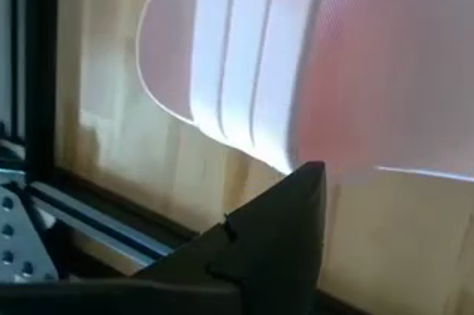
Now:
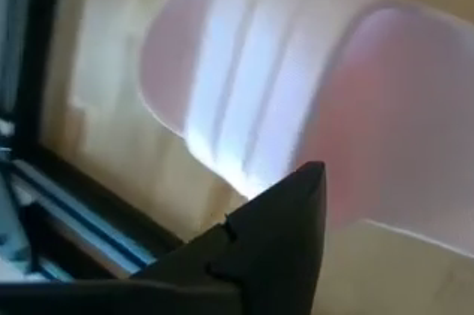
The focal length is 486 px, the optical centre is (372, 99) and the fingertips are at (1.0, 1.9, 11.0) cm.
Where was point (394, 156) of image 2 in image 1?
[395, 95]
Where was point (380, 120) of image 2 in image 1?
[376, 61]
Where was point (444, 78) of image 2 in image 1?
[433, 8]
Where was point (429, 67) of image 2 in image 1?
[416, 1]
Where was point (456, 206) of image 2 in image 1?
[465, 135]
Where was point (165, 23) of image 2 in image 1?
[158, 8]
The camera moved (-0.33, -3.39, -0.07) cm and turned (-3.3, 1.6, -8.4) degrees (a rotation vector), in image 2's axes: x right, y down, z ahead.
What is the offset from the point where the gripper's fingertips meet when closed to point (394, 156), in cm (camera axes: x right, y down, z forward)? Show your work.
Same point in image 1: (395, 95)
Lens distortion: small
Without the rotation = (395, 95) rotated by (3.3, -1.6, 8.4) degrees = (384, 69)
Shift in y = 69 - 156 = -87 px
Pixels from centre = 69 - 99 = -30 px
Depth = (focal length * move down - pixels from centre * move ahead) / shift = (486 * (-3.39) - (-30) * (-0.07)) / (-87) = (-1647.54 - 2.1) / (-87) = -1649.64 / (-87) = 19.0 cm
Right of the camera = (x - centre x) * depth / focal length = (394 - 372) * 19.0 / 486 = 0.9 cm
Down from the camera = (y - centre y) * depth / focal length = (156 - 99) * 19.0 / 486 = 2.2 cm
From the fingertips = (right, down, depth) - fingertips = (0.9, 2.2, 19.0) - (1.0, 1.9, 11.0) = (-0.1, 0.3, 8.0) cm
If I closed now, would that point be between the fingertips? no
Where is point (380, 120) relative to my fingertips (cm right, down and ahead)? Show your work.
Same point in image 1: (376, 61)
Lens distortion: small
Without the rotation = (376, 61) rotated by (3.3, -1.6, 8.4) degrees = (370, 33)
Shift in y = 33 - 120 = -87 px
Pixels from centre = 33 - 99 = -66 px
Depth = (focal length * move down - pixels from centre * move ahead) / shift = (486 * (-3.39) - (-66) * (-0.07)) / (-87) = (-1647.54 - 4.62) / (-87) = -1652.16 / (-87) = 19.0 cm
Right of the camera = (x - centre x) * depth / focal length = (380 - 372) * 19.0 / 486 = 0.3 cm
Down from the camera = (y - centre y) * depth / focal length = (120 - 99) * 19.0 / 486 = 0.8 cm
From the fingertips = (right, down, depth) - fingertips = (0.3, 0.8, 19.0) - (1.0, 1.9, 11.0) = (-0.7, -1.1, 8.0) cm
If I closed now, would that point be between the fingertips? no
